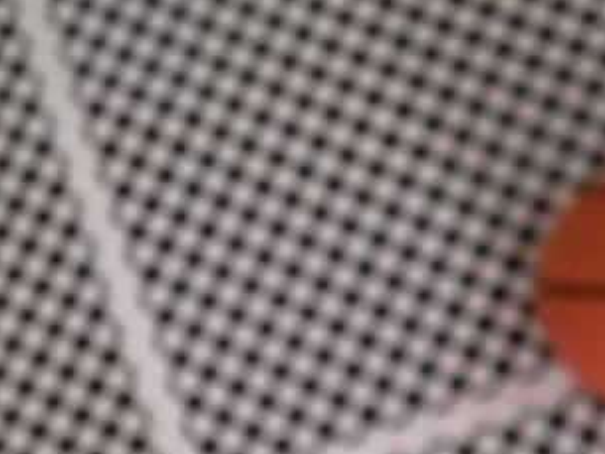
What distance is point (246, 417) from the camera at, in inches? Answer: approximately 7.7in
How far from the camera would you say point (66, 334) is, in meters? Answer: approximately 0.205m
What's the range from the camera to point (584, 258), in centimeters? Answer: approximately 15.3cm
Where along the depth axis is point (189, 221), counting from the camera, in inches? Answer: approximately 8.3in
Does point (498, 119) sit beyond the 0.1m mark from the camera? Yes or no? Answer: yes
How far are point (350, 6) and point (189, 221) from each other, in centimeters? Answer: approximately 8.0cm
